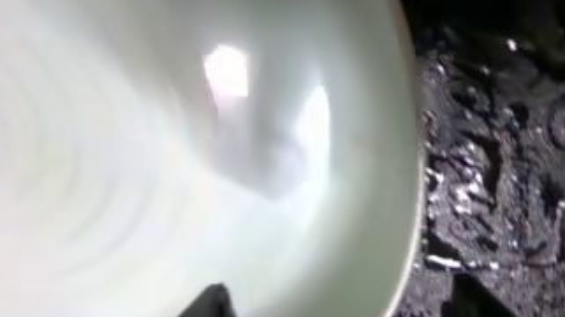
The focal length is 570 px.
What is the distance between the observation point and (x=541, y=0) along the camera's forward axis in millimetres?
86

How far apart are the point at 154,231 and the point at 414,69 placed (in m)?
0.063

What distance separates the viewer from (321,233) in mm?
112

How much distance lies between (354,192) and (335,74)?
0.023 meters

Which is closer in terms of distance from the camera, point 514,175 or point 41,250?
point 514,175

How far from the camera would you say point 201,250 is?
122 millimetres

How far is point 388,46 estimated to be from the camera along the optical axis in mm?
89

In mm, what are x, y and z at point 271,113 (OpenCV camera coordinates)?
(-2, -8, 102)

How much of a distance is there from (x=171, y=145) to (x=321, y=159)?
0.028m

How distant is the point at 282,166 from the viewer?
0.352 ft

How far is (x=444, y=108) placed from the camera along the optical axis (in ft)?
0.325

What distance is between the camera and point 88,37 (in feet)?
0.327

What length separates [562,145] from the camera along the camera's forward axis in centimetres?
10.0

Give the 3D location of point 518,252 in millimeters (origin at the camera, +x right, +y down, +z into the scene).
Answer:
(49, 19, 115)

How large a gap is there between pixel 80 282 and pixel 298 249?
0.052m

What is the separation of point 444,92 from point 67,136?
0.232 feet

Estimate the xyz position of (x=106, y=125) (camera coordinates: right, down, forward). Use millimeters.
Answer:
(-33, -6, 109)

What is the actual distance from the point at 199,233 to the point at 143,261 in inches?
0.64

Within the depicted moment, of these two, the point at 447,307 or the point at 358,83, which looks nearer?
the point at 358,83

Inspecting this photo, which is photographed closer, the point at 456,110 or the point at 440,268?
the point at 456,110

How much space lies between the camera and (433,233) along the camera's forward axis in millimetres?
116
